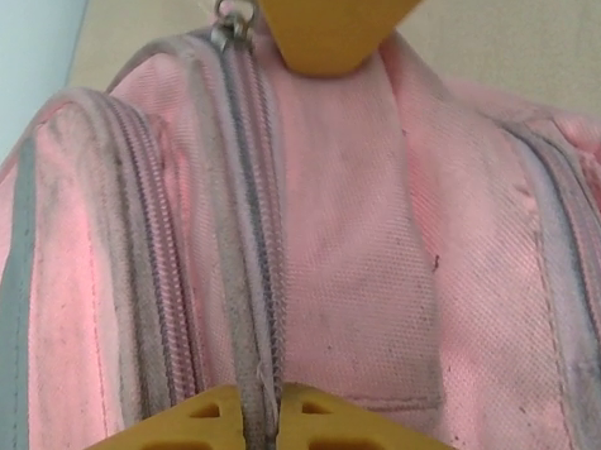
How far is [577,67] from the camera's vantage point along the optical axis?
0.209m

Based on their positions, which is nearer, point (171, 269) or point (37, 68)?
point (171, 269)

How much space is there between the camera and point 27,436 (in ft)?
0.333

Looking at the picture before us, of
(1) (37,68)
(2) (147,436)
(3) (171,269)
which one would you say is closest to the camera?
(2) (147,436)

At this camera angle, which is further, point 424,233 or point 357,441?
point 424,233

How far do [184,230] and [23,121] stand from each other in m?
0.533

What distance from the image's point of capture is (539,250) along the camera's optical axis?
10.9 cm

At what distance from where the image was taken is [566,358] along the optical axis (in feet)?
0.340

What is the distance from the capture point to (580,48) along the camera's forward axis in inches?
8.30

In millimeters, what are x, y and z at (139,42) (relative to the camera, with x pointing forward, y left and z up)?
(450, 150, 170)

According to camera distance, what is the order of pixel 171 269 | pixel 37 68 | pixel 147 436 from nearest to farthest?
pixel 147 436 → pixel 171 269 → pixel 37 68

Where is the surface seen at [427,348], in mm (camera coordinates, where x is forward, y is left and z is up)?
(106, -26, -26)

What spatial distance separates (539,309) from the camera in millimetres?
105

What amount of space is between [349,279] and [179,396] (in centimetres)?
4.1

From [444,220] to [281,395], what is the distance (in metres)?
0.054

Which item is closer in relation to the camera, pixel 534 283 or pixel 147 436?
pixel 147 436

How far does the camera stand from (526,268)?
0.353ft

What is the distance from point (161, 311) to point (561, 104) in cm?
18.5

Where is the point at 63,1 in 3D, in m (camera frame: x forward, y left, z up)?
(0.607, 0.302, 0.285)

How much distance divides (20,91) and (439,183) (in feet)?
1.852

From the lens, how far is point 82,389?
96 millimetres

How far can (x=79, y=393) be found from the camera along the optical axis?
96 mm
